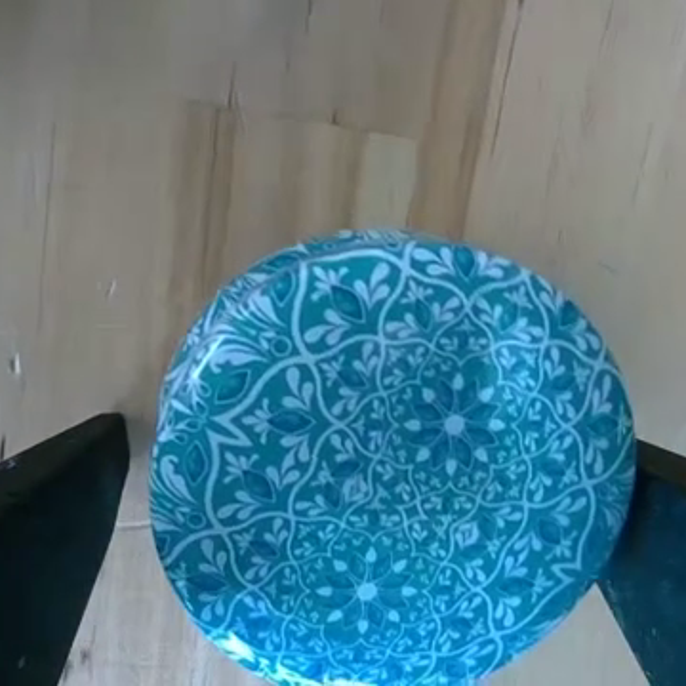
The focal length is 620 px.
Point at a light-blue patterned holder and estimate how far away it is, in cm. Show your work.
Position in the image: (395, 458)
Edges: (153, 458), (635, 458)
Apparent size = 635 - 153 = 482 px
Real size ≈ 6.3 cm
Distance = focal length * real size / apparent size = 620 * 6.3 / 482 = 8.1 cm
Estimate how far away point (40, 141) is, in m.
0.094
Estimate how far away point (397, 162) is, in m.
0.102
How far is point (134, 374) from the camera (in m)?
0.103
